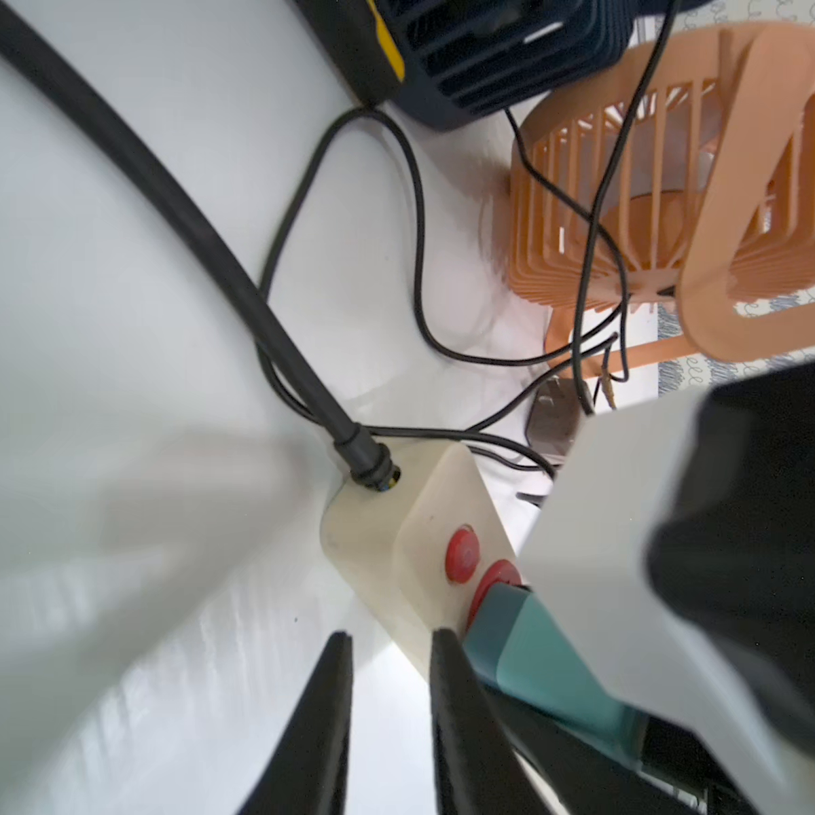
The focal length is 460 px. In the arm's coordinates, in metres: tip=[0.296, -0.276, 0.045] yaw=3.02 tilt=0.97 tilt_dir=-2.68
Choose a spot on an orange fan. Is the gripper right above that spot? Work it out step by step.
Orange fan: pixel (729, 202)
Where the gripper would land: (272, 600)
Offset right in the image ≈ 0.097 m
Offset up in the image ≈ 0.105 m
Image right, in the arm's axes = (cos(yaw), sin(yaw)) = (cos(3.02), sin(3.02)) = (-0.993, 0.121)
Image up, in the arm's axes = (-sin(yaw), cos(yaw)) = (-0.121, -0.993)
Move = offset right × image right + offset up × image up = 0.097 × (-0.993, 0.121) + 0.105 × (-0.121, -0.993) = (-0.109, -0.093) m
Goal = tip + move = (0.296, -0.276) + (-0.109, -0.093) = (0.187, -0.369) m
Distance to move = √((-0.109)² + (-0.093)²) = 0.143 m
Lined up (within 0.02 m)? 0.143 ≥ 0.02, so no
